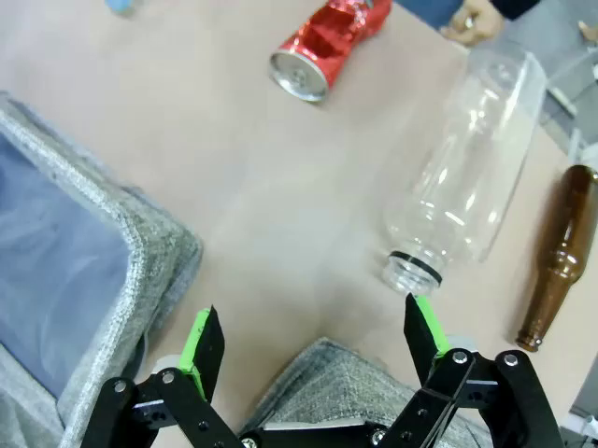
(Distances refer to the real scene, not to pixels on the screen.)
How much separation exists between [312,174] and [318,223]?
39mm

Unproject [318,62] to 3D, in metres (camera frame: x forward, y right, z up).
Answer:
(0.225, 0.014, 0.121)

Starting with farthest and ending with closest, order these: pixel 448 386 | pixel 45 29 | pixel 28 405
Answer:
pixel 45 29 → pixel 28 405 → pixel 448 386

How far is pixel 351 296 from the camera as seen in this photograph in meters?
0.257

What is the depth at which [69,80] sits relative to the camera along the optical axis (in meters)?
0.243

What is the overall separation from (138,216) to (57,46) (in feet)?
0.819

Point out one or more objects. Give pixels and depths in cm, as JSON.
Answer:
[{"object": "red can", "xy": [322, 47], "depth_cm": 22.6}]

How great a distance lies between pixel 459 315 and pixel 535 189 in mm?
159

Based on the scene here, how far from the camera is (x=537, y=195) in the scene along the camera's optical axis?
29.0 cm

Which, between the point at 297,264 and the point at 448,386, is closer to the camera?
the point at 448,386

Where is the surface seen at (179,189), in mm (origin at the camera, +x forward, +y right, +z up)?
(248, -90, 31)

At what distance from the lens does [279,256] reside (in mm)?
253

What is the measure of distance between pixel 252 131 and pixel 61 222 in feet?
0.572

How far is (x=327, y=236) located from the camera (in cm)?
25.9

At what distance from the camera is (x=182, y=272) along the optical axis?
9.04 inches

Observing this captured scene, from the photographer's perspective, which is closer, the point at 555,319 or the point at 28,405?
the point at 28,405

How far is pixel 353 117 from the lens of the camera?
0.271 meters

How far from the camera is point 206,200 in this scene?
0.250 meters
